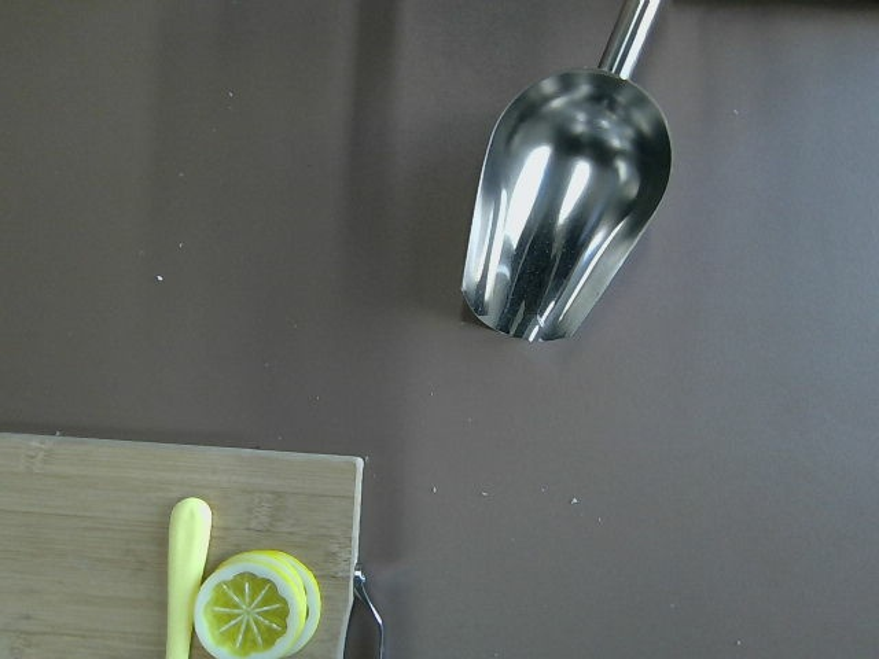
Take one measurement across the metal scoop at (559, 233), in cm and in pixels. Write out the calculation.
Physical span ≈ 16.5 cm
Edges: (533, 339), (608, 40)
Span in pixels = sqrt((608 - 533)^2 + (339 - 40)^2) = 308 px
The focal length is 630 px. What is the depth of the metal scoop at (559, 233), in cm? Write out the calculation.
Distance from the camera = focal length * physical span / span in pixels = 630 * 16.5 / 308 = 33.8 cm
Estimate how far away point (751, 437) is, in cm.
36.6
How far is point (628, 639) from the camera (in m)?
0.36
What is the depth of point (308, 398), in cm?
37.6
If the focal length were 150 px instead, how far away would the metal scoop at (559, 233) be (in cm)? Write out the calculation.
Distance from the camera = focal length * physical span / span in pixels = 150 * 16.5 / 308 = 8.0 cm
